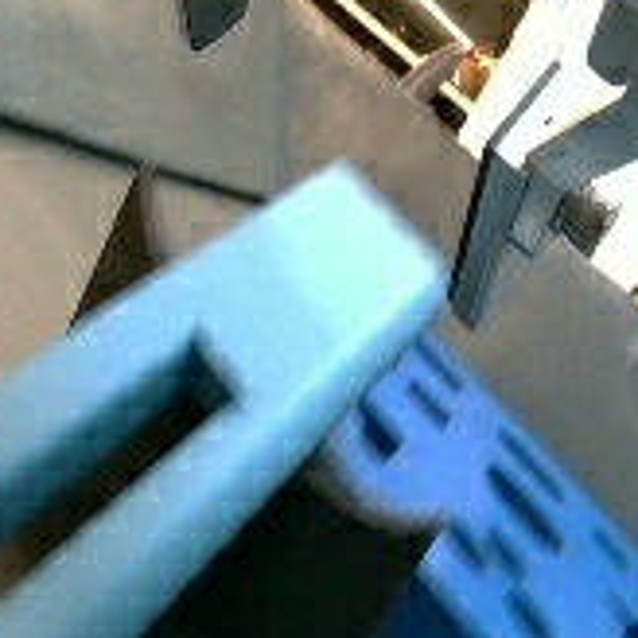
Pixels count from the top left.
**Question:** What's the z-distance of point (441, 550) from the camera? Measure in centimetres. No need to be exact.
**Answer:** approximately 21 cm

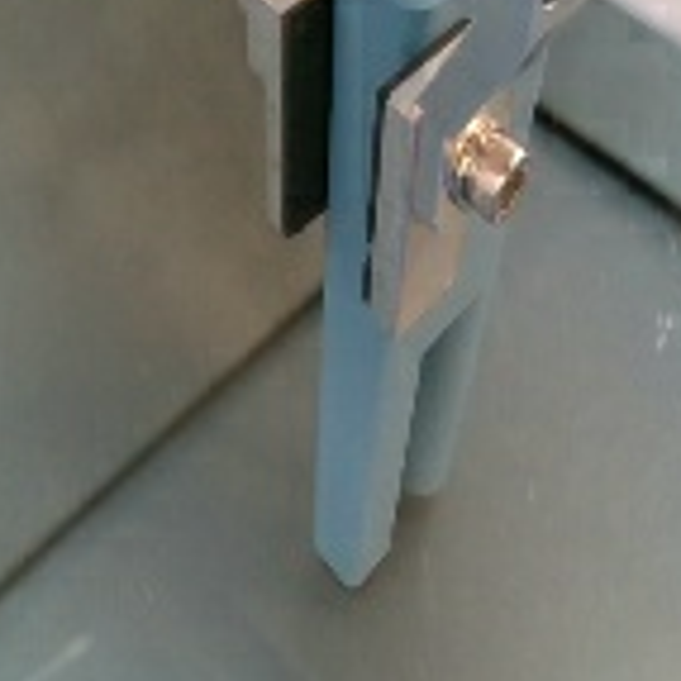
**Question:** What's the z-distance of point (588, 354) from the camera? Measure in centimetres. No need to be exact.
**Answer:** approximately 30 cm

